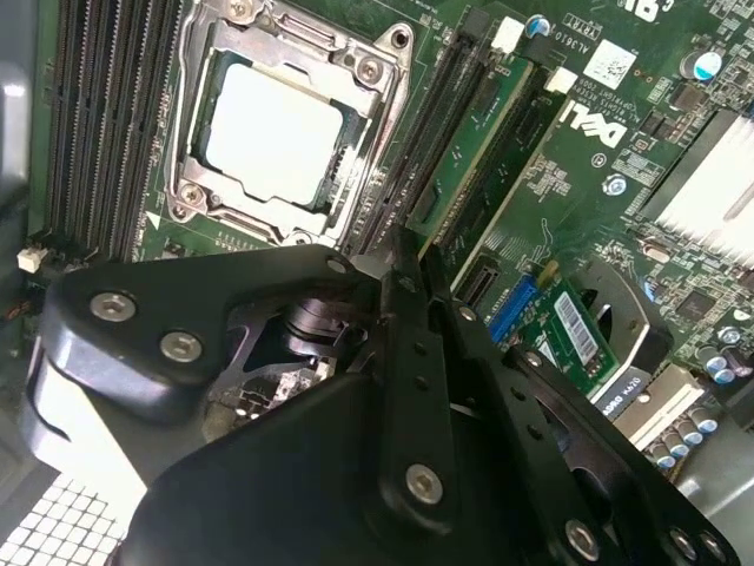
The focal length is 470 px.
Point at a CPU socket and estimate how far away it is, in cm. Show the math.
Location: (295, 106)
Opposite edges: (184, 108), (385, 141)
Apparent size = √((385 - 184)² + (141 - 108)²) = 204 px
Physical size ≈ 7.4 cm
Depth = focal length · physical size / apparent size = 470 · 7.4 / 204 = 17.0 cm
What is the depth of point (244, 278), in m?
0.096
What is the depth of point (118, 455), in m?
0.067
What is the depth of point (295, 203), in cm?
18.1
